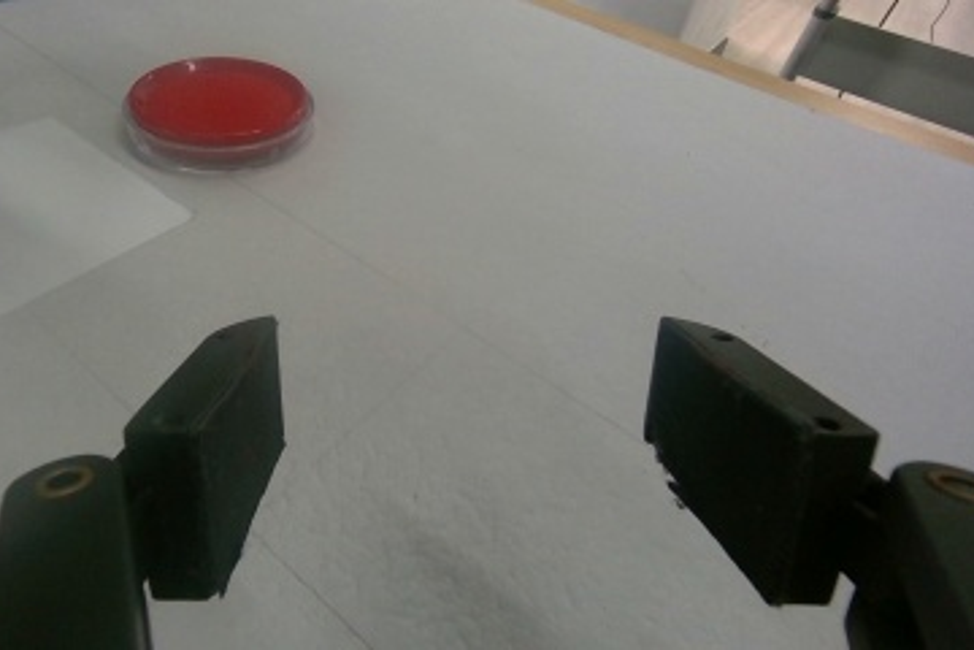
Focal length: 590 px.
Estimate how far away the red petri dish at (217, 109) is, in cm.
23.7
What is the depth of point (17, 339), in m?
0.17
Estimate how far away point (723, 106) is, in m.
0.34
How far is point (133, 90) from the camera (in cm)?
24.9
